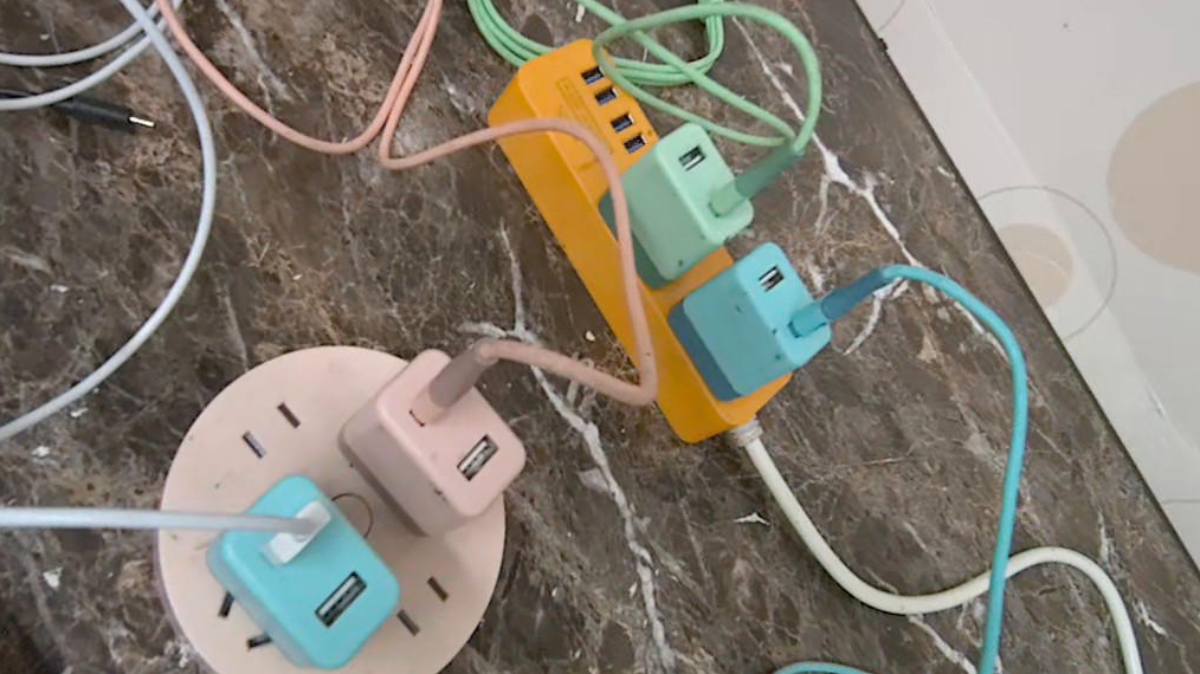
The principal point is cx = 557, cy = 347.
- Relative to the camera, where is the teal plug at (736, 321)? Axes are x right, y down, z forward; units are cm.
= (6.0, -1.1, 28.0)
